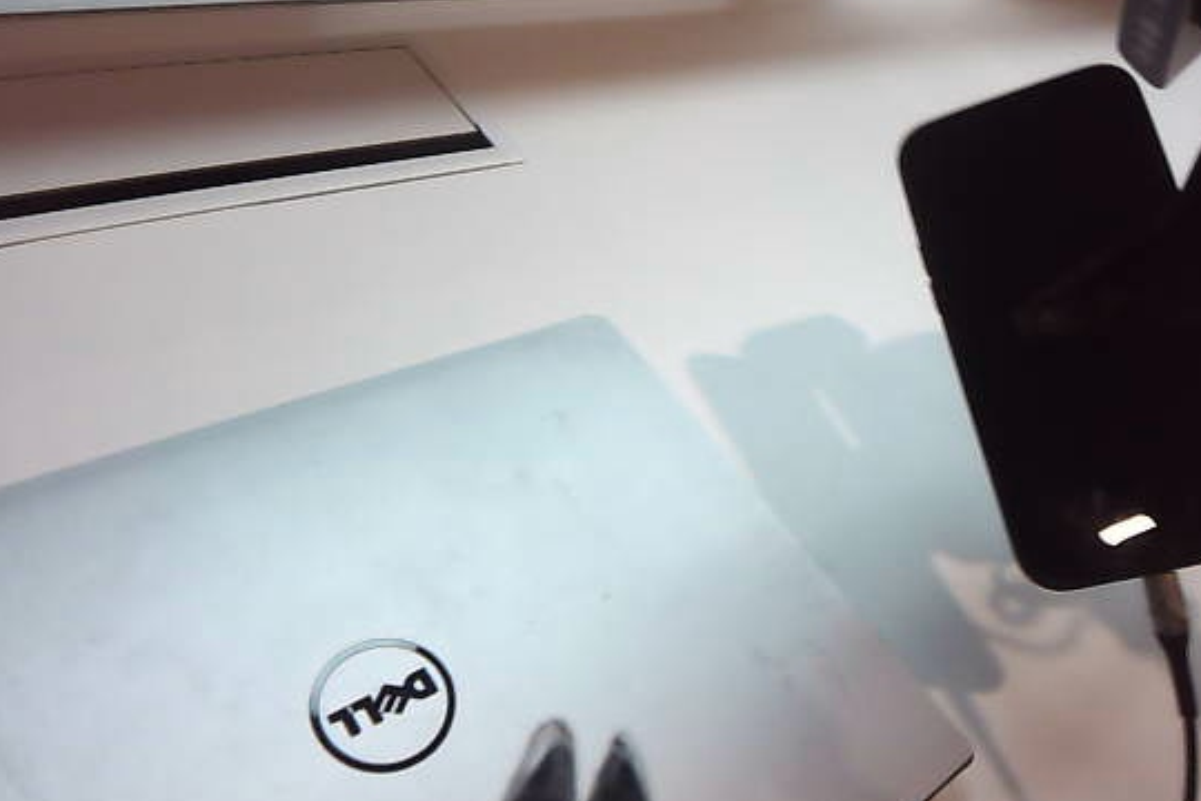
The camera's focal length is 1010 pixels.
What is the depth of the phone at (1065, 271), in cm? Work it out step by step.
True size ≈ 16.0 cm
Endpoints: (1007, 97), (1165, 570)
Apparent size = √((1165 - 1007)² + (570 - 97)²) = 499 px
Depth = focal length × true size / apparent size = 1010 × 16.0 / 499 = 32.4 cm
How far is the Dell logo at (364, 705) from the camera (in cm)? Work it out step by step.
True size ≈ 4.0 cm
Endpoints: (310, 705), (454, 705)
Apparent size = 454 - 310 = 144 px
Depth = focal length × true size / apparent size = 1010 × 4.0 / 144 = 28.1 cm
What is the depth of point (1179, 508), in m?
0.309
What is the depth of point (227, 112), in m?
0.480
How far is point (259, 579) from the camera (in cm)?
30.4
